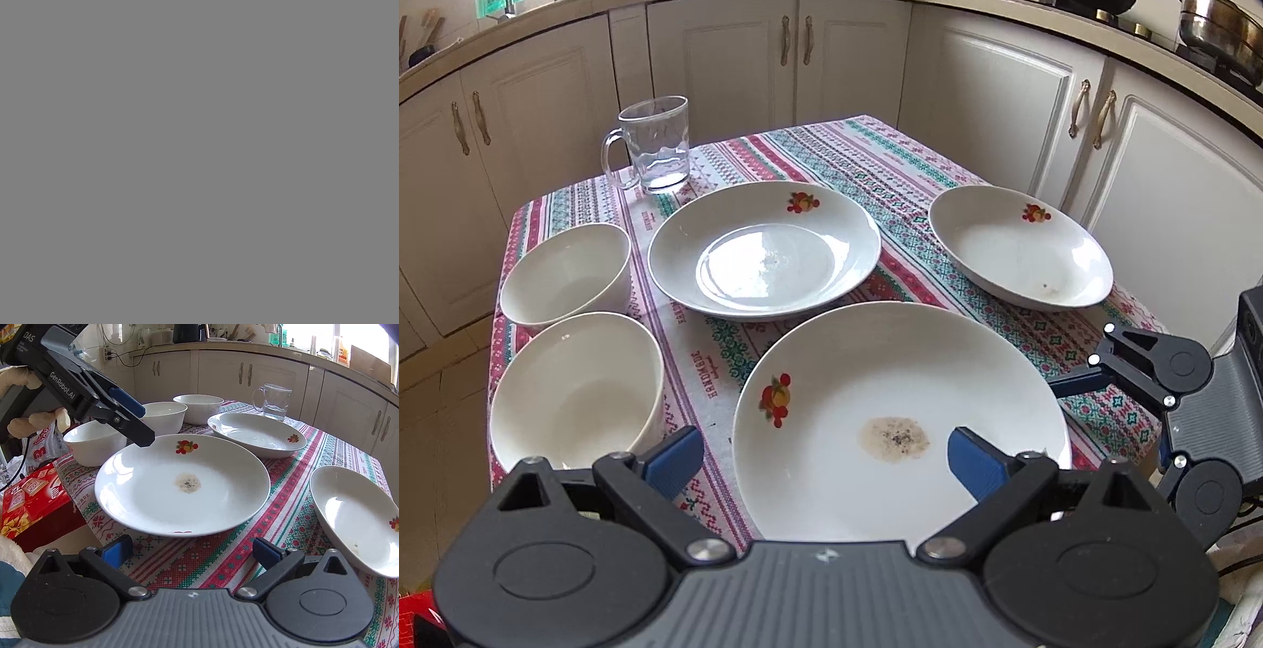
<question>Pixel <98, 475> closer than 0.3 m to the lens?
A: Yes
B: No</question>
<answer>A</answer>
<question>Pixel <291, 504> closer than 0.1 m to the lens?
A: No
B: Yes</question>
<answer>A</answer>
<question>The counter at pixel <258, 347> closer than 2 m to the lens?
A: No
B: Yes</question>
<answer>B</answer>
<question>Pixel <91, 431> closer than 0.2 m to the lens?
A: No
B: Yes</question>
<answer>A</answer>
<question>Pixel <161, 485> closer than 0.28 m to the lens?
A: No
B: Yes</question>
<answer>B</answer>
